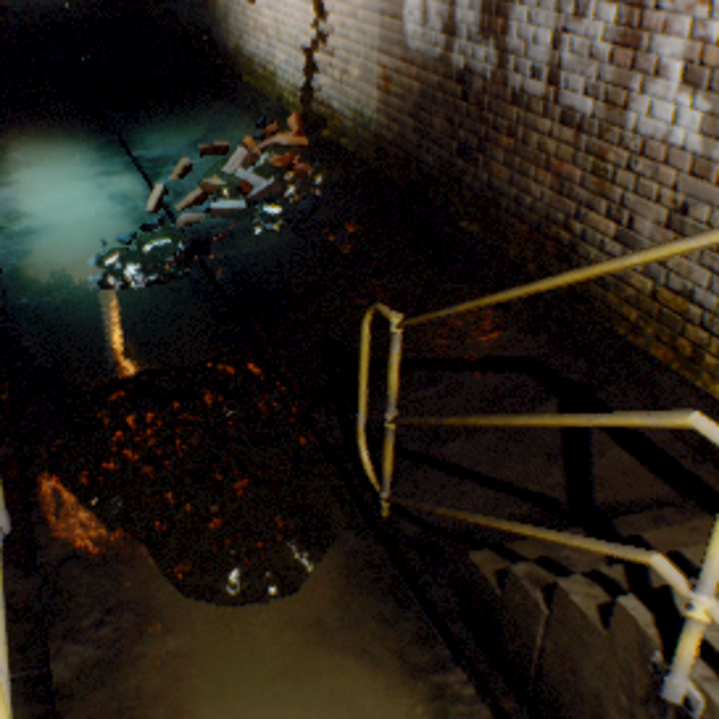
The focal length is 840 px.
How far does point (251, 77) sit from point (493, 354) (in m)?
5.82

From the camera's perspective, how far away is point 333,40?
7278mm

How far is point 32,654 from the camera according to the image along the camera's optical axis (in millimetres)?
3361

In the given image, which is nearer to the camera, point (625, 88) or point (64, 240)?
point (625, 88)

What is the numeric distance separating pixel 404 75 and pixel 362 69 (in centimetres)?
74

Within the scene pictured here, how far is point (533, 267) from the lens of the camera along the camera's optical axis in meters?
5.33

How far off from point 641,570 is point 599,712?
48 cm

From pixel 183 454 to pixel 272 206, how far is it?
3.42m

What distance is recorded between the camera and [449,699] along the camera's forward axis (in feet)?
11.7

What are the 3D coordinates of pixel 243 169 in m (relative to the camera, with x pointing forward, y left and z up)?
(7.90, 1.15, 1.82)

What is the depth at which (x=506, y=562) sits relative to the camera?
11.7 feet

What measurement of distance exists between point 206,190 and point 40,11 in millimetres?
8425

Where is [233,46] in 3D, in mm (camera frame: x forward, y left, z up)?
(10015, 1586, 3820)

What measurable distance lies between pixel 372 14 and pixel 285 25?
80.1 inches

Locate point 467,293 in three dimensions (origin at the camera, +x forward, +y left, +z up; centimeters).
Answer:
(565, -62, 44)

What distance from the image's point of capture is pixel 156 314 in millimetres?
6257

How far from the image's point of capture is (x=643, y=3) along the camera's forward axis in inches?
162

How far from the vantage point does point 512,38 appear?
505cm

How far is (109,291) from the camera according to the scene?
657 cm
